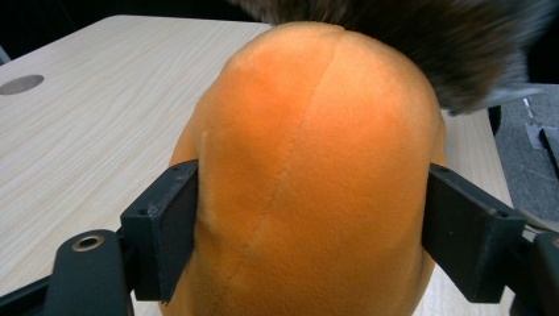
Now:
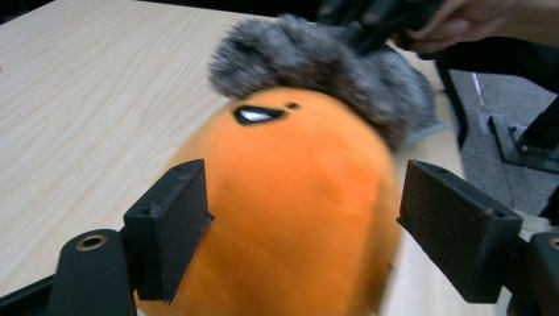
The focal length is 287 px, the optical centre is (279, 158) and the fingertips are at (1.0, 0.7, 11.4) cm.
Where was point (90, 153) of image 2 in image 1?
[108, 150]
